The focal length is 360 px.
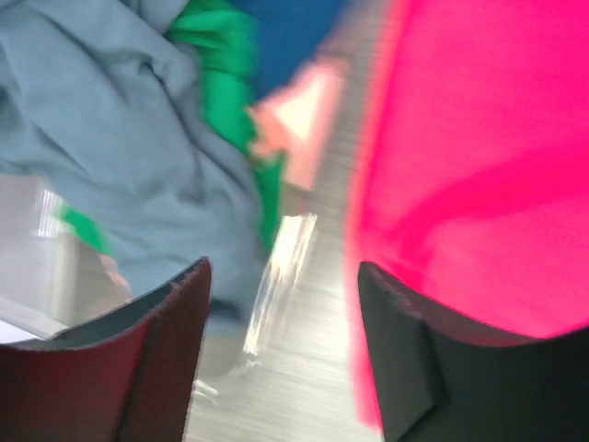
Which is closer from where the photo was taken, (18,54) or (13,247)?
(18,54)

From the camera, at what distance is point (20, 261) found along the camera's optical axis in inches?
15.35

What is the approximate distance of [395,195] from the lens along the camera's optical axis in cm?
32.2

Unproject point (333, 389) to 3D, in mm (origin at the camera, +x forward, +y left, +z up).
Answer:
(353, -38, -163)

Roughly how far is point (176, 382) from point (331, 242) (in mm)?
246

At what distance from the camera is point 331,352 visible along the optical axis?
0.35 m

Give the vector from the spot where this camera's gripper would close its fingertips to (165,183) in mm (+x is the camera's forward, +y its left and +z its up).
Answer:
(110, 90, 47)

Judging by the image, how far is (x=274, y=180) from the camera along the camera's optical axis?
0.987 feet

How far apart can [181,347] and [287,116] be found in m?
0.23

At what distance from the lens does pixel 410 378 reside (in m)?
0.09

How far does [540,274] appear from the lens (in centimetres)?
30.9

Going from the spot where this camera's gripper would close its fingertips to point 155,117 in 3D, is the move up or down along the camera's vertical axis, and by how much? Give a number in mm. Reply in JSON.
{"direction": "up", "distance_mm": 91}

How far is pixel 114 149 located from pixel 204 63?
0.09 meters

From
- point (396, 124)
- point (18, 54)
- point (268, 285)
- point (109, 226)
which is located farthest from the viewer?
point (268, 285)

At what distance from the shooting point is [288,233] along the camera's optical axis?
0.34m

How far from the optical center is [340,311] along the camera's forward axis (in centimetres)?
34.3

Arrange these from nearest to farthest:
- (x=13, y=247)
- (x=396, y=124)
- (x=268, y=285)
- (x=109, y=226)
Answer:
(x=109, y=226)
(x=396, y=124)
(x=268, y=285)
(x=13, y=247)

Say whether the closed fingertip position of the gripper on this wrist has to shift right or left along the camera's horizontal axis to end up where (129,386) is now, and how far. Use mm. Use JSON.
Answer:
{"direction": "left", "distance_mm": 30}

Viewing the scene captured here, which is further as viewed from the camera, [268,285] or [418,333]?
[268,285]

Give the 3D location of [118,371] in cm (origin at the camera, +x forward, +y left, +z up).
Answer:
(6.7, 3.3, -2.8)

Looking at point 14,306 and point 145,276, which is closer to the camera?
point 145,276

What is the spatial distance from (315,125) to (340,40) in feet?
0.26

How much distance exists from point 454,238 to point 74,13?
0.33 meters

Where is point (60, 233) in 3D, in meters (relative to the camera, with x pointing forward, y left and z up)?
(0.378, 0.248, -0.011)

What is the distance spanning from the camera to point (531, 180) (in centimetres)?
30.2

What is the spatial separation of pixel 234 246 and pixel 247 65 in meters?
0.14

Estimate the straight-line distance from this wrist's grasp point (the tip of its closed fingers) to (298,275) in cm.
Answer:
19.8
